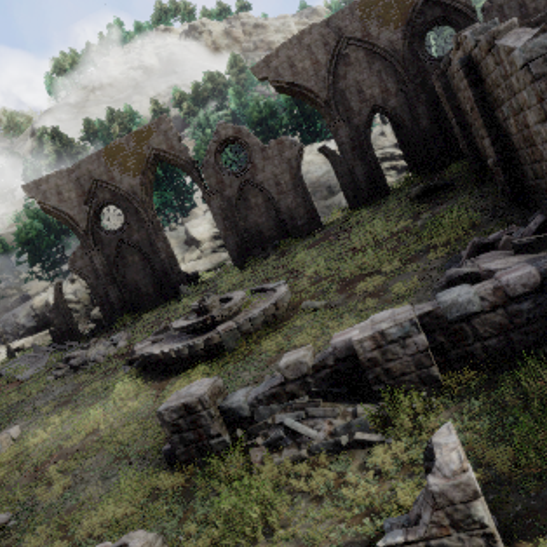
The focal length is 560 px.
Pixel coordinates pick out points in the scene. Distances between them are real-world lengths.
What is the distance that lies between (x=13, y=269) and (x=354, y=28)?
5892 centimetres

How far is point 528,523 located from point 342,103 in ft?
88.7

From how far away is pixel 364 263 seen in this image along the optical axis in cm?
2103

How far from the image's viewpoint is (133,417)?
54.9 ft

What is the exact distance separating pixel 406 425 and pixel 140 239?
83.0 ft

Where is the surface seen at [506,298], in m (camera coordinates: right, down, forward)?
(4.25, 0.52, 11.08)

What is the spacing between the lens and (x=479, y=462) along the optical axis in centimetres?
884

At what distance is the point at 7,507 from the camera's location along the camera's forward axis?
14294mm

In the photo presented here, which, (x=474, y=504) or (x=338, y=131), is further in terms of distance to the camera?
(x=338, y=131)

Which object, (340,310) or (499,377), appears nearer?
(499,377)

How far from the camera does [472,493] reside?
6210 mm

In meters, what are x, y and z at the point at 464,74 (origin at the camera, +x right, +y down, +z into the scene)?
(5.83, -6.20, 19.11)

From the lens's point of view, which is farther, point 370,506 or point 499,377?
point 499,377

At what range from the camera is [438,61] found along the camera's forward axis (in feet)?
99.8

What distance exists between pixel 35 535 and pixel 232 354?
810 cm

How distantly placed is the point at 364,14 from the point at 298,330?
66.4 feet

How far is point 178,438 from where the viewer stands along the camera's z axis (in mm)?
12198

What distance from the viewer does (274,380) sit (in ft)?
40.8

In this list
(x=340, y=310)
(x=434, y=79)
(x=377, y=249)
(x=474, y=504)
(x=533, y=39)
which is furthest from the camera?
(x=434, y=79)

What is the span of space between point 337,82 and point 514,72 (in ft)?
55.4

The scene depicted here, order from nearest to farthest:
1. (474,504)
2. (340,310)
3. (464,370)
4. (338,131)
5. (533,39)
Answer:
(474,504)
(464,370)
(533,39)
(340,310)
(338,131)

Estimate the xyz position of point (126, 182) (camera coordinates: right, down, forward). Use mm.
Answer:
(-8791, -5305, 32368)

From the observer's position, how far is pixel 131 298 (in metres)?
33.1
